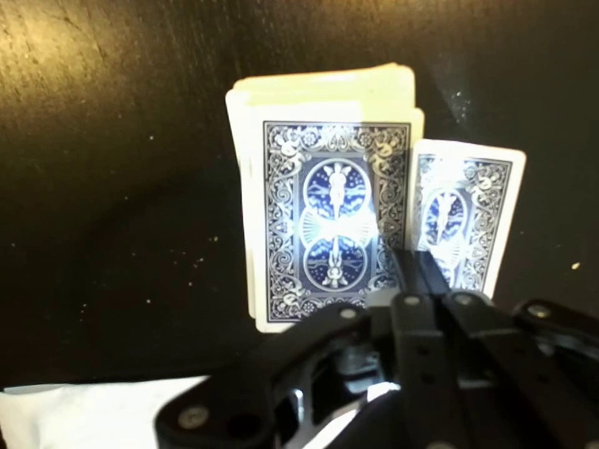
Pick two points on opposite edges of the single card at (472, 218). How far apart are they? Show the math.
Real span ≈ 4.1 cm
Edges: (411, 206), (509, 225)
Span in the image = √((509 - 411)² + (225 - 206)²) = 100 px
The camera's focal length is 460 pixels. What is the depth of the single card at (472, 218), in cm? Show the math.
Depth = focal length × real span / span in the image = 460 × 4.1 / 100 = 18.9 cm
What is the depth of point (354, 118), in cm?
17.0
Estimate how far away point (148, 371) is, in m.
0.20
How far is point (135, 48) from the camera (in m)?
0.16
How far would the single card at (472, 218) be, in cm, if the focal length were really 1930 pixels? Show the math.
Depth = focal length × real span / span in the image = 1930 × 4.1 / 100 = 79.1 cm
